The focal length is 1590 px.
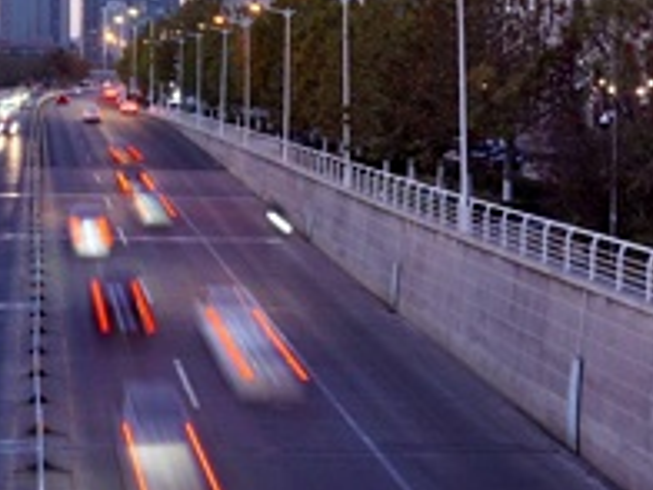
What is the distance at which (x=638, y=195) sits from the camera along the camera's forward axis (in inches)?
1882

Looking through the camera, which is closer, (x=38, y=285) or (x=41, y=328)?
(x=41, y=328)

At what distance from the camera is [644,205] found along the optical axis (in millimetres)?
48088

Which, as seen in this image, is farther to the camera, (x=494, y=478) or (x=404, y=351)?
(x=404, y=351)

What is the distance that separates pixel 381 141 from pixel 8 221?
1416 cm

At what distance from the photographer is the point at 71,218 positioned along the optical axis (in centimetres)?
6043

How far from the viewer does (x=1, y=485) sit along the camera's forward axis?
22.9 metres

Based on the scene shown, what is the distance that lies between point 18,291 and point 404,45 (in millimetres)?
20451

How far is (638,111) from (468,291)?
20539 mm

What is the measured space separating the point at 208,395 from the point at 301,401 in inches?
67.5

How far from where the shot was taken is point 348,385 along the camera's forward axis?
31.8 m

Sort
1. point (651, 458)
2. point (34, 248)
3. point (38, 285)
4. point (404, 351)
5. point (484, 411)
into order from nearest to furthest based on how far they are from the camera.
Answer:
point (651, 458)
point (484, 411)
point (404, 351)
point (38, 285)
point (34, 248)

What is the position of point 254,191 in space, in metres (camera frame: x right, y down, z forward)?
(-3.30, -2.45, 73.66)

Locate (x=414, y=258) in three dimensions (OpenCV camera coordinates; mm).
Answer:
(2092, 304, 40065)

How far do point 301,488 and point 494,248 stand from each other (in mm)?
10750

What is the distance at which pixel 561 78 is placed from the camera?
55847mm

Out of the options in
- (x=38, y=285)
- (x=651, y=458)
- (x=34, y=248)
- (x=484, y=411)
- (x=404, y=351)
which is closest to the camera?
(x=651, y=458)

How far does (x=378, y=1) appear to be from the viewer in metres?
68.8

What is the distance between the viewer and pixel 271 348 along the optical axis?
35.2 meters

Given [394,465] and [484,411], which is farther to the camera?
[484,411]

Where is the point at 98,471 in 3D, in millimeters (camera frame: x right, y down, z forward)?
(-3397, 3390, 23745)

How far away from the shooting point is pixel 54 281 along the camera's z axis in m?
43.8

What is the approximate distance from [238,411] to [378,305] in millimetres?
14361
